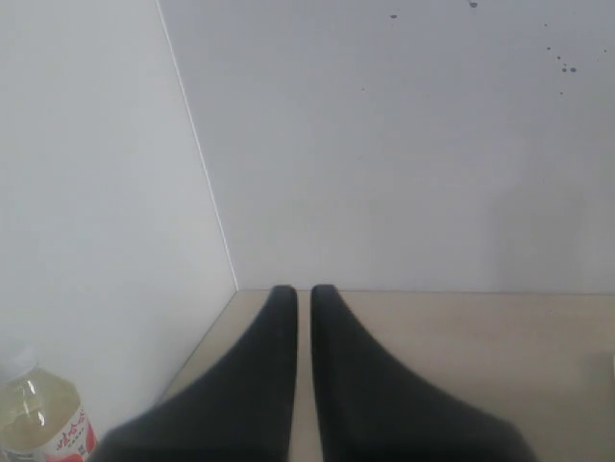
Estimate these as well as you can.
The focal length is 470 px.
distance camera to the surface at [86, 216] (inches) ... 20
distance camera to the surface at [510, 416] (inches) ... 20
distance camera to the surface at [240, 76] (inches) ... 26
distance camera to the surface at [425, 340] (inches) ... 25
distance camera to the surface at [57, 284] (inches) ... 18
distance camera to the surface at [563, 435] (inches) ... 19
